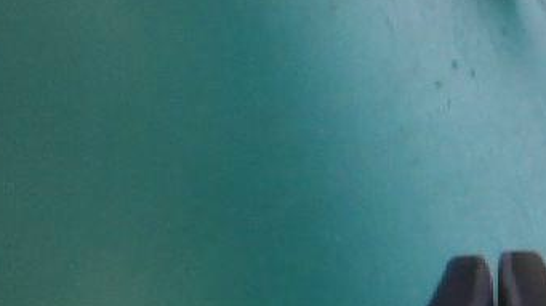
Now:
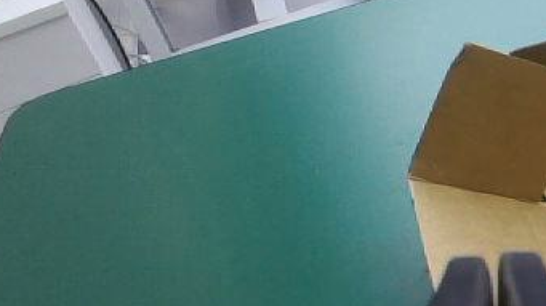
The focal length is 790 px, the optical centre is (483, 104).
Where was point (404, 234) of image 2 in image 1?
out of view
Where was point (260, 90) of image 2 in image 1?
out of view
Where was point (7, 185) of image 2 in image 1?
out of view
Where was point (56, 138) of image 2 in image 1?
out of view
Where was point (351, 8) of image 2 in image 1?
out of view
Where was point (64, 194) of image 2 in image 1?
out of view
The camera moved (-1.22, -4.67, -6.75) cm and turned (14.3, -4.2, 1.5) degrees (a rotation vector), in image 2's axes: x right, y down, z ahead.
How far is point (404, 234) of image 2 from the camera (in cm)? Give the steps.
Same point in image 1: out of view, so can't triangulate
Depth ≈ 51.2 cm
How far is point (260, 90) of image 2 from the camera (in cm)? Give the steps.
Same point in image 1: out of view, so can't triangulate
Depth ≈ 69.2 cm
